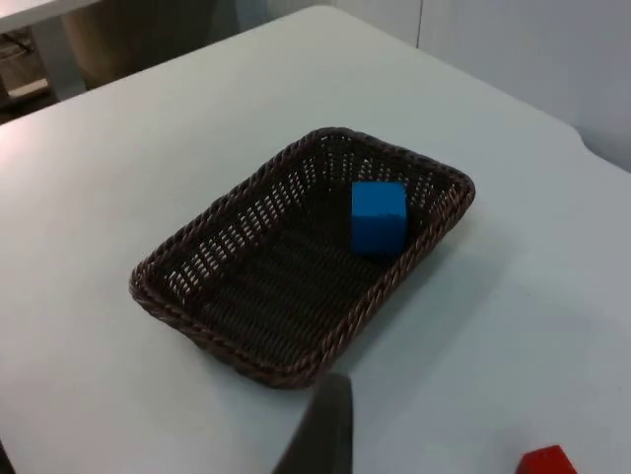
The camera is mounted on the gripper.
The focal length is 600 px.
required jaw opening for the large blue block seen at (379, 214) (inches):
2.0
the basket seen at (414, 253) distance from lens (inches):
19.8
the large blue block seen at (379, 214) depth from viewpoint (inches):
21.3
